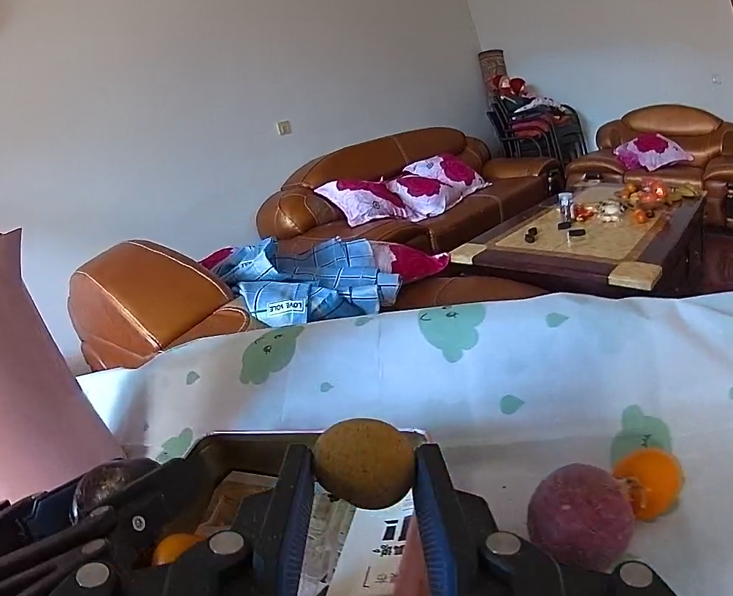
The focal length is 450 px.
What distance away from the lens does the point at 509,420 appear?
24.6 cm

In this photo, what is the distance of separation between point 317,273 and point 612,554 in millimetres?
1340

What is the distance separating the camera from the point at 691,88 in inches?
108.79

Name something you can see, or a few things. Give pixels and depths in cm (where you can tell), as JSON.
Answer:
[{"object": "purple fruit", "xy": [581, 526], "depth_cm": 14.5}, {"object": "yellow-brown round fruit", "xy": [366, 464], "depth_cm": 10.7}, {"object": "orange", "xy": [176, 548]}]

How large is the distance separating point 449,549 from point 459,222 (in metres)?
2.407

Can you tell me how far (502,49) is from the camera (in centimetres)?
386.9

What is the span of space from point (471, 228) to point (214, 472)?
2344mm

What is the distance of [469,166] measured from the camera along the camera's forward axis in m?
3.285

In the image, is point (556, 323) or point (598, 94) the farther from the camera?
point (598, 94)

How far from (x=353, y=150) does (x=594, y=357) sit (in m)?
2.828

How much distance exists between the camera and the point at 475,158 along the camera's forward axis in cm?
337.8

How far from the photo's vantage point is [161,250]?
4.216ft

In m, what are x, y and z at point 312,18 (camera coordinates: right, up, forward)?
(-0.371, 2.025, 2.769)

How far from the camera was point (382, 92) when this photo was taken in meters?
3.241

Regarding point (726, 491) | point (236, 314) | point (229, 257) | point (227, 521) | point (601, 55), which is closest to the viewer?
point (726, 491)

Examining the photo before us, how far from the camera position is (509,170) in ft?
10.598

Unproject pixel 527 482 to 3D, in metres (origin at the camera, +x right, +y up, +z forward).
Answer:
(0.089, -0.099, 0.219)

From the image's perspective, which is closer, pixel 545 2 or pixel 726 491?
pixel 726 491
